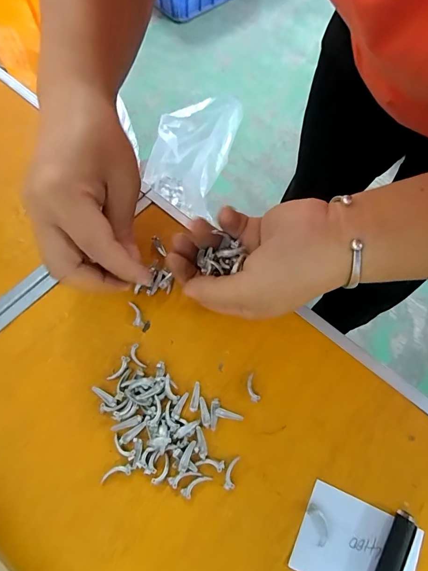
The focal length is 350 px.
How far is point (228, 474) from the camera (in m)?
0.228
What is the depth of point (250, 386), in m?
0.248
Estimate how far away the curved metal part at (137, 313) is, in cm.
26.5
